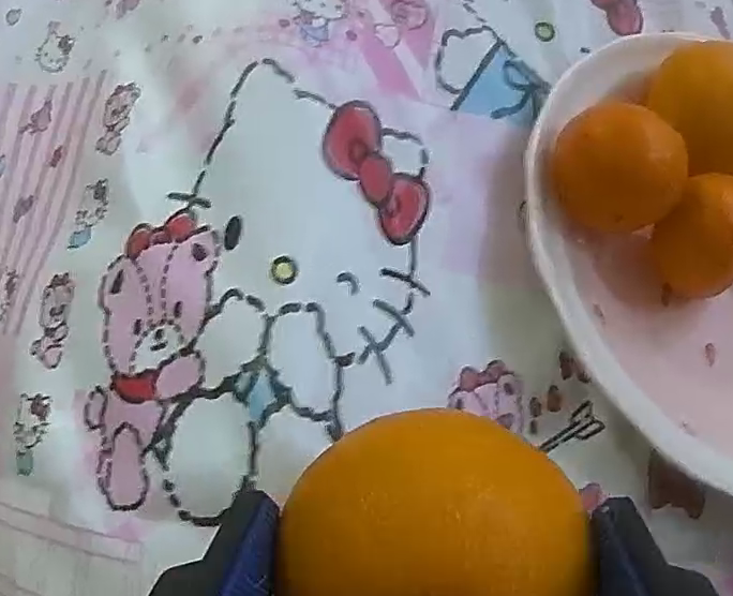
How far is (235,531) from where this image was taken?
10.0 centimetres

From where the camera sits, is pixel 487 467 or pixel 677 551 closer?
pixel 487 467

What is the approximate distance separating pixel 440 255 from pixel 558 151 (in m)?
0.049

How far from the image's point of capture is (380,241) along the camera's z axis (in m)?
0.197

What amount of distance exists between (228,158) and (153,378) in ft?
0.224

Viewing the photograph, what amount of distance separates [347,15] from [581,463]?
171 mm

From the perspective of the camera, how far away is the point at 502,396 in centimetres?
19.7

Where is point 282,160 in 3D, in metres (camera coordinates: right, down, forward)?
(-0.025, -0.041, 0.191)

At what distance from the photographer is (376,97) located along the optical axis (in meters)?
0.214

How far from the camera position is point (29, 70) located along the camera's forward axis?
0.762 feet

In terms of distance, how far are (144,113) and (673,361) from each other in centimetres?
19.9

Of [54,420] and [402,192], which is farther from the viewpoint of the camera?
[402,192]

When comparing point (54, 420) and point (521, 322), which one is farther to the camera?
point (521, 322)

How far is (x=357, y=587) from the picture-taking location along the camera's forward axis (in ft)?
0.316

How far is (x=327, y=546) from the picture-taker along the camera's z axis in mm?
101

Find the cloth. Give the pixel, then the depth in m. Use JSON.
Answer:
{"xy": [237, 104], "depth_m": 0.197}

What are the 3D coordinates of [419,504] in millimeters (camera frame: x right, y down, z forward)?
(8, 32, 99)

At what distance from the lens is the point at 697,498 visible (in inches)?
7.56
